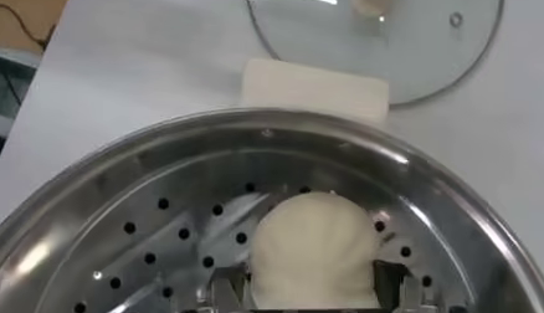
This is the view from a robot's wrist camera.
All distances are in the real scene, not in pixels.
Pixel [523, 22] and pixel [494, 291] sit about 35.2 centimeters from each other.
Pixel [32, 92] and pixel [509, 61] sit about 49.8 centimeters from each other.
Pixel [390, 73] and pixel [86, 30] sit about 31.9 centimeters from each other.
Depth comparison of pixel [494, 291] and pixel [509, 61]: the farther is pixel [509, 61].
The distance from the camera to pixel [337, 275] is 21.9 centimeters.
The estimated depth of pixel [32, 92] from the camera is 42.8 centimeters.
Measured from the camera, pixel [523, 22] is 43.7 centimeters away.
